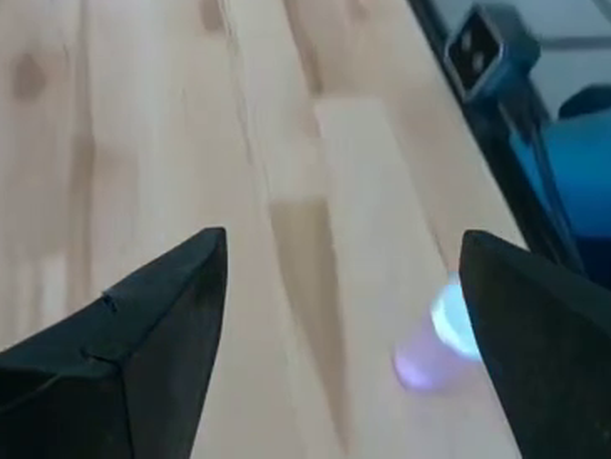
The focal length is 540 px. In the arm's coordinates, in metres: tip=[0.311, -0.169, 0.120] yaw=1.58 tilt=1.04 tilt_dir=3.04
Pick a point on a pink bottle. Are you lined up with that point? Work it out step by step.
Pink bottle: pixel (439, 342)
Where the gripper would land if it went straight down: (270, 424)
Gap right in the image ≈ 0.054 m
Gap up in the image ≈ 0.019 m
Image right, in the arm's axes = (cos(yaw), sin(yaw)) = (cos(1.58), sin(1.58)) = (-0.009, 1.000)
Image up, in the arm's axes = (-sin(yaw), cos(yaw)) = (-1.000, -0.009)
Move = gap right * image right + gap up * image up = 0.054 * (-0.009, 1.000) + 0.019 * (-1.000, -0.009) = (-0.019, 0.054) m
Target = tip + move = (0.311, -0.169) + (-0.019, 0.054) = (0.292, -0.115) m
Length of the move = sqrt((-0.019)^2 + 0.054^2) = 0.057 m
Lined up (within 0.02 m)? 0.057 >= 0.02, so no
